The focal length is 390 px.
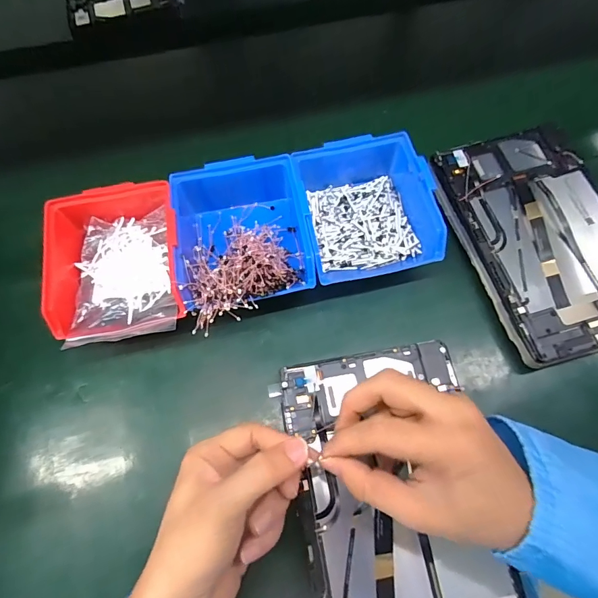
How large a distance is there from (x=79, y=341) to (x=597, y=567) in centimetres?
40.1

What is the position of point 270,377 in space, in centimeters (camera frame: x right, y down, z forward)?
(-2.8, 7.7, 38.2)

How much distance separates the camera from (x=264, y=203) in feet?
1.43

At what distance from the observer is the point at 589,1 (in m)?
0.83

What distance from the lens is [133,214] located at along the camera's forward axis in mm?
404

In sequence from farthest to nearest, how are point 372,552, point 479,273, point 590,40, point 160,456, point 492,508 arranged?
point 590,40
point 479,273
point 160,456
point 372,552
point 492,508

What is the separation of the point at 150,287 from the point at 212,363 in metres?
0.09

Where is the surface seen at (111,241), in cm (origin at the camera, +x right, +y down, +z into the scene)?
(-19.0, -5.8, 39.5)

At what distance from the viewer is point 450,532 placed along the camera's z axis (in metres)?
0.22

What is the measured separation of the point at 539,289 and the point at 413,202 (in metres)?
0.15

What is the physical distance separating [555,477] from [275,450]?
0.17 metres

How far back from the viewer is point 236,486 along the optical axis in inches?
8.94

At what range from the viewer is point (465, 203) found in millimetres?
407

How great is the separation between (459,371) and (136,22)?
63.9 cm

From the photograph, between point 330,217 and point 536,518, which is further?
point 330,217

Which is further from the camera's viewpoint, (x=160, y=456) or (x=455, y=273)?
(x=455, y=273)

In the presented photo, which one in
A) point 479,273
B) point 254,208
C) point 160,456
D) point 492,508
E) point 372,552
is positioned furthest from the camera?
point 254,208

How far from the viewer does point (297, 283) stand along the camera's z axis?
1.228 feet

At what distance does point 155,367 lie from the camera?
1.229 feet

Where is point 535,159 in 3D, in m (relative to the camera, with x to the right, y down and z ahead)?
(0.257, -0.152, 0.425)

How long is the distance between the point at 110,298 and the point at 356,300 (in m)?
0.24

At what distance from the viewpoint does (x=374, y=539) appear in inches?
11.77
